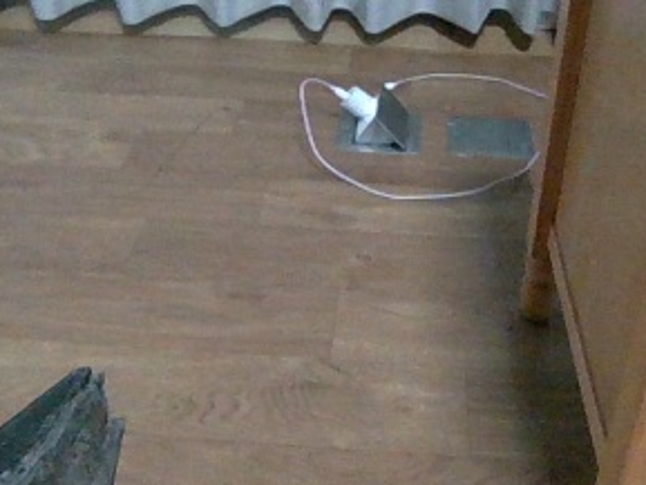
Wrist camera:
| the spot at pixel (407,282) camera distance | 1005 millimeters |
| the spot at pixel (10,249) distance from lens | 1058 millimeters |
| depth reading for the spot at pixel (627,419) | 510 millimeters |
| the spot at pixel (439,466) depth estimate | 789 millimeters |
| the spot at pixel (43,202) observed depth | 1134 millimeters |
